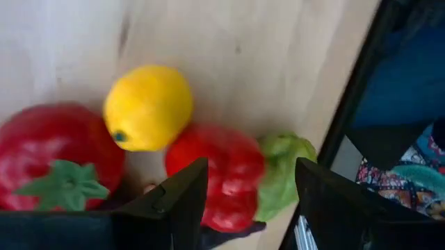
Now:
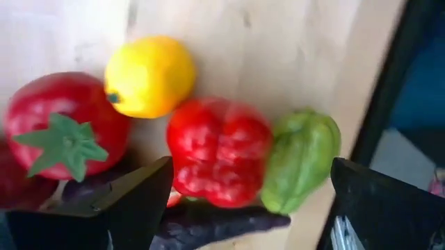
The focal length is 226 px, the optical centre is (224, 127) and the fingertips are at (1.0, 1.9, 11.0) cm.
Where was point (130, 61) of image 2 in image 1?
[134, 97]
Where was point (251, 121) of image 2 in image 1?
[249, 152]
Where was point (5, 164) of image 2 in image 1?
out of view
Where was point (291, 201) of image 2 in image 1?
[271, 212]
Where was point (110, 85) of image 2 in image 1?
[113, 122]
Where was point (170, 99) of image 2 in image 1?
[172, 133]
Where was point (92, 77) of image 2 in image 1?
[86, 108]
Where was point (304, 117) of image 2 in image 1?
[287, 141]
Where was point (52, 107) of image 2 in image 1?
[48, 149]
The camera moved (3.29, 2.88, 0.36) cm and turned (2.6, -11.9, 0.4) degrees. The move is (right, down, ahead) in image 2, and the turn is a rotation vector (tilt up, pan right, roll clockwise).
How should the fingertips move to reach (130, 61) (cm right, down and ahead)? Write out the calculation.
In image 1: (134, 97)
Lens distortion: small
Corrected for the turn = (134, 97) rotated by (-2.6, 11.9, -0.4) degrees = (185, 109)
Parallax in x = 185 - 130 = 55 px
Pixels from centre = 185 - 224 = -39 px
Depth = (focal length * move right - pixels from centre * move ahead) / parallax = (226 * 3.29 - (-39) * 0.36) / 55 = (743.54 - (-14.04)) / 55 = 757.58 / 55 = 13.8 cm
Right of the camera = (x - centre x) * depth / focal length = (130 - 224) * 13.8 / 226 = -5.7 cm
Down from the camera = (y - centre y) * depth / focal length = (61 - 127) * 13.8 / 226 = -4.0 cm
From the fingertips = (right, down, depth) - fingertips = (-5.7, -4.0, 13.8) - (1.0, 1.9, 11.0) = (-6.7, -5.9, 2.8) cm
Between the fingers? no
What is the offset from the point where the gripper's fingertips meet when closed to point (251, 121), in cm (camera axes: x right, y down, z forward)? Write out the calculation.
In image 1: (249, 152)
Lens distortion: small
Corrected for the turn = (249, 152) rotated by (-2.6, 11.9, -0.4) degrees = (299, 164)
Parallax in x = 299 - 251 = 48 px
Pixels from centre = 299 - 224 = 75 px
Depth = (focal length * move right - pixels from centre * move ahead) / parallax = (226 * 3.29 - 75 * 0.36) / 48 = (743.54 - 27) / 48 = 716.54 / 48 = 14.9 cm
Right of the camera = (x - centre x) * depth / focal length = (251 - 224) * 14.9 / 226 = 1.8 cm
Down from the camera = (y - centre y) * depth / focal length = (121 - 127) * 14.9 / 226 = -0.4 cm
From the fingertips = (right, down, depth) - fingertips = (1.8, -0.4, 14.9) - (1.0, 1.9, 11.0) = (0.8, -2.3, 3.9) cm
Between the fingers? no
